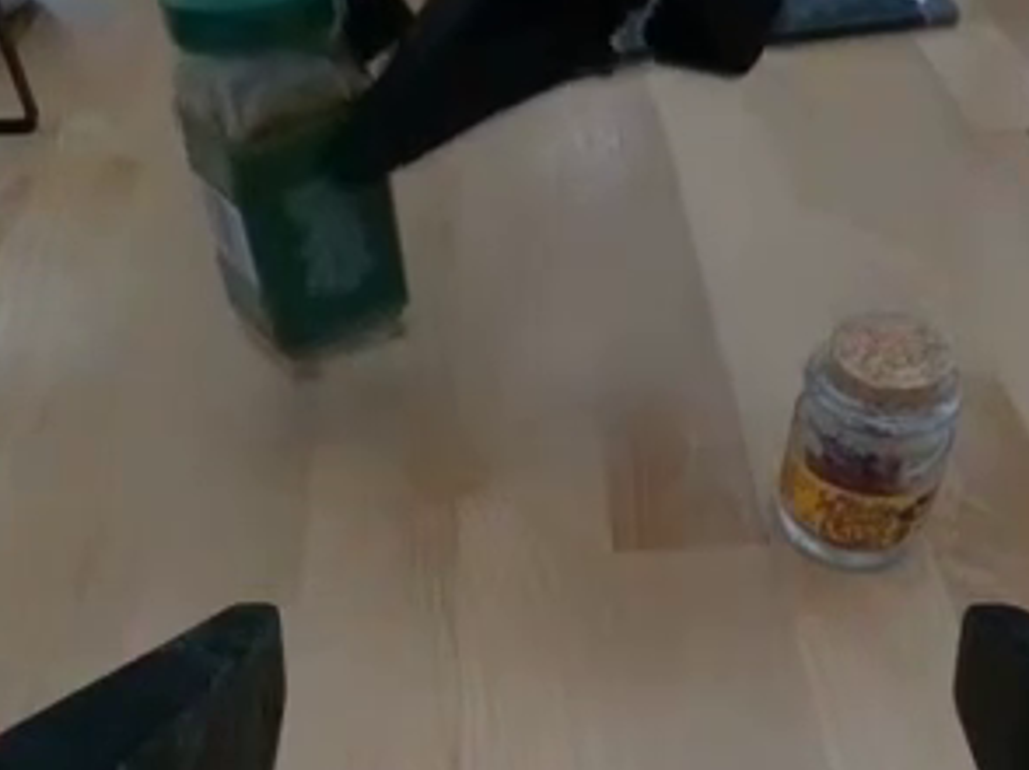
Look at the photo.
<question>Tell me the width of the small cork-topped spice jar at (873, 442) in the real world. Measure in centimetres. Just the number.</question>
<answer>4.0</answer>
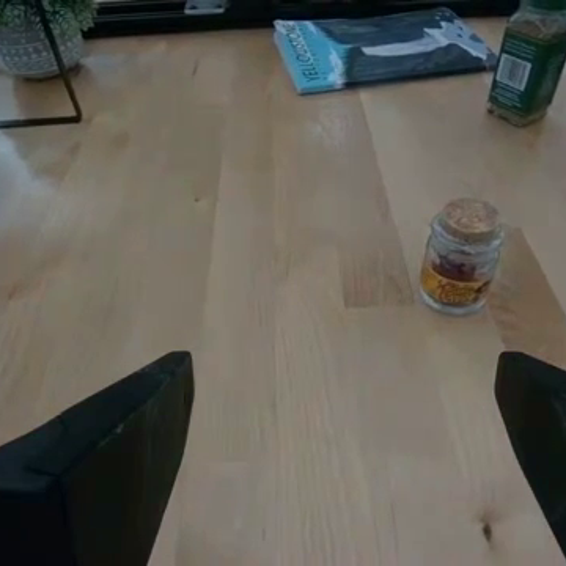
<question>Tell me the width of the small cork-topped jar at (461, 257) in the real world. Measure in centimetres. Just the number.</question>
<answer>3.9</answer>
